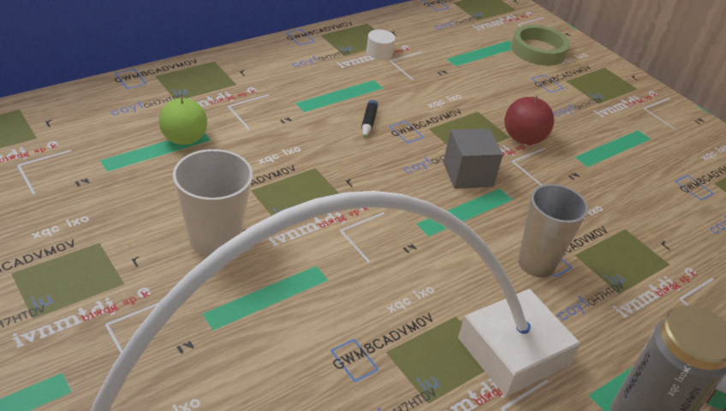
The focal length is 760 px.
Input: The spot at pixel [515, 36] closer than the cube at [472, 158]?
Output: no
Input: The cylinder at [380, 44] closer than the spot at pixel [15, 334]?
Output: no
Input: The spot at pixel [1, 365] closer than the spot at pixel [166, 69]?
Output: yes
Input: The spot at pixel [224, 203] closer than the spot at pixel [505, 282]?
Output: no
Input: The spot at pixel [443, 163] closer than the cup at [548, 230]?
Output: no
